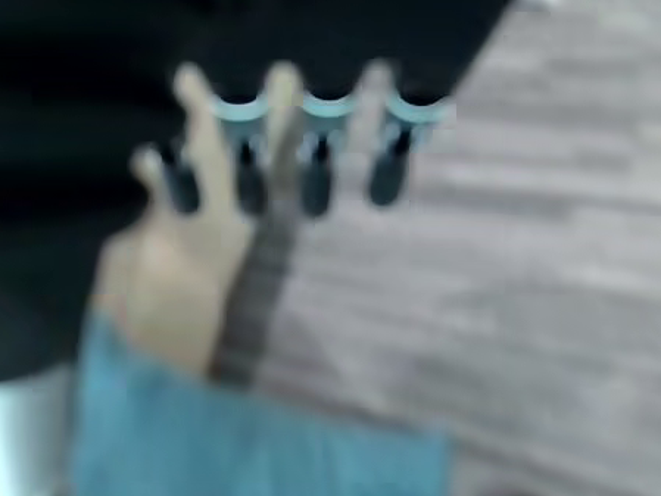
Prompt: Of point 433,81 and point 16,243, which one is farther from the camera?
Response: Point 433,81

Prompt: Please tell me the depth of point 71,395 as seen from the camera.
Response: 3.3 in

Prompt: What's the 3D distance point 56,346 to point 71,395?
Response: 0.6 in

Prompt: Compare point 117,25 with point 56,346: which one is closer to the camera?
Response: Point 117,25

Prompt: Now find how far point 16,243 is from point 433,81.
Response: 2.9 in

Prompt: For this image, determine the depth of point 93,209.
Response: 2.5 in

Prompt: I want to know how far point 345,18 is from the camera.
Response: 2.8 in

